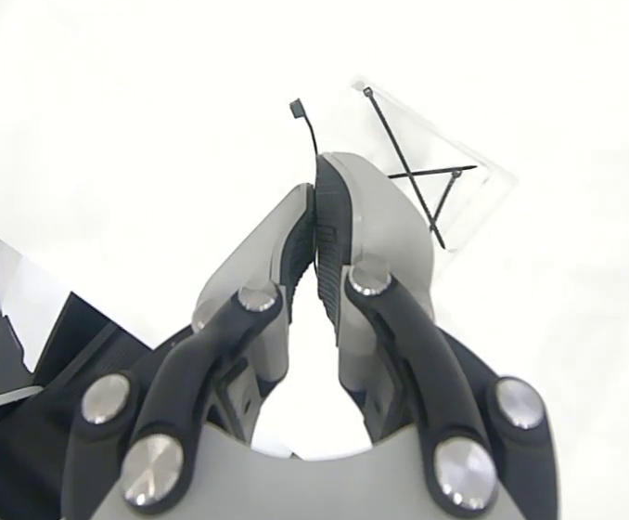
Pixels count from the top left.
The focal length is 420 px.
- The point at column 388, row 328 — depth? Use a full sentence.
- The distance from the camera to the point at column 388, row 328 is 8.3 cm.
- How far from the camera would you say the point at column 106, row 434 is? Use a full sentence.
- In this image, the depth of the point at column 106, row 434 is roughly 7.4 cm.
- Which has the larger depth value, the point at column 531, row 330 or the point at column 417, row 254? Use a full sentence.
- For the point at column 531, row 330 versus the point at column 417, row 254, the deeper object is the point at column 531, row 330.
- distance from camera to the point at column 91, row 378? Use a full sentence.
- The distance between the camera and the point at column 91, row 378 comes out to 71.6 cm.
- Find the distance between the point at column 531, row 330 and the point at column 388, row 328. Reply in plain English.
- Straight-line distance, the point at column 531, row 330 to the point at column 388, row 328: 20.0 cm.
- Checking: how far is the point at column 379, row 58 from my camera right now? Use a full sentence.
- The point at column 379, row 58 is at a depth of 21.7 cm.
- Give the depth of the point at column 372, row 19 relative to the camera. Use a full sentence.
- The camera is separated from the point at column 372, row 19 by 21.0 cm.
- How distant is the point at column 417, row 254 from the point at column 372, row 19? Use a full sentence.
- The direct distance between the point at column 372, row 19 and the point at column 417, row 254 works out to 17.2 cm.
